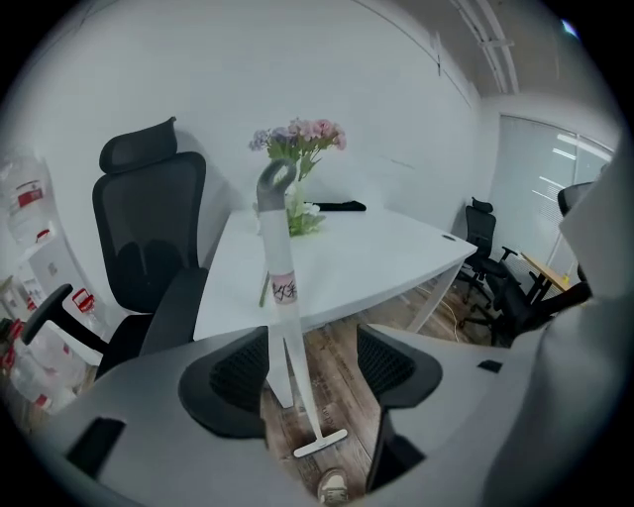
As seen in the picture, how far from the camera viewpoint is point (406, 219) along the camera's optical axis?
0.705 meters

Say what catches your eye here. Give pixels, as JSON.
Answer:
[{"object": "broom", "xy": [282, 288]}]

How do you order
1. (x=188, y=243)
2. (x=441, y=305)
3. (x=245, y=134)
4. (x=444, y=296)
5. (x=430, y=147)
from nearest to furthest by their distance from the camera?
(x=188, y=243), (x=245, y=134), (x=430, y=147), (x=441, y=305), (x=444, y=296)

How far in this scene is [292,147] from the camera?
358 millimetres

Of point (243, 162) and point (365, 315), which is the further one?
point (365, 315)

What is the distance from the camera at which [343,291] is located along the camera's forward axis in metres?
0.202

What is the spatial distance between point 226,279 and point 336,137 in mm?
443

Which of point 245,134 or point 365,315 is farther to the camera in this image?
point 365,315

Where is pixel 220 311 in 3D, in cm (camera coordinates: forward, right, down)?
(15.0, -10.9, 6.7)

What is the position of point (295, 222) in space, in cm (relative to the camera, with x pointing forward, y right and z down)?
(32.4, -4.1, -7.0)

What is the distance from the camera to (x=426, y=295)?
132.7 cm

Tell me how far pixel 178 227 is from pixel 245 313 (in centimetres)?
46.5

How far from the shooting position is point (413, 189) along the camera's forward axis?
952 mm

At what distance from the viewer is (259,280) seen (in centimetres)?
20.7

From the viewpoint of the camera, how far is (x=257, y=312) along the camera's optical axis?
158mm

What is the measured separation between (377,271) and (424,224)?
0.634 metres

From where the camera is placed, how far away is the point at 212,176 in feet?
1.597

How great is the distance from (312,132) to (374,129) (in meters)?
0.580
